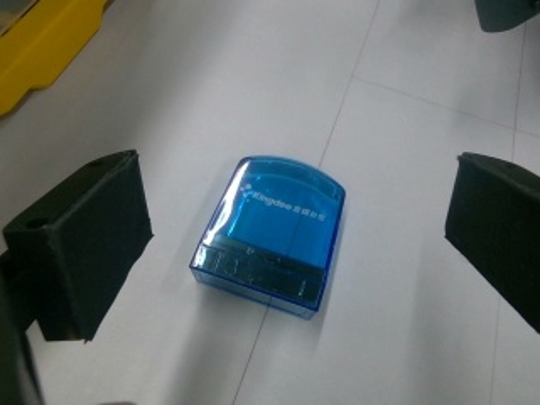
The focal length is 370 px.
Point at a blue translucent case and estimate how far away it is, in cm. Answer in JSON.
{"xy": [264, 250], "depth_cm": 13.9}
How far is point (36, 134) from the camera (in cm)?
17.9
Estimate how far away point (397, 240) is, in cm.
16.6
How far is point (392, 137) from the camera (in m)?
0.190
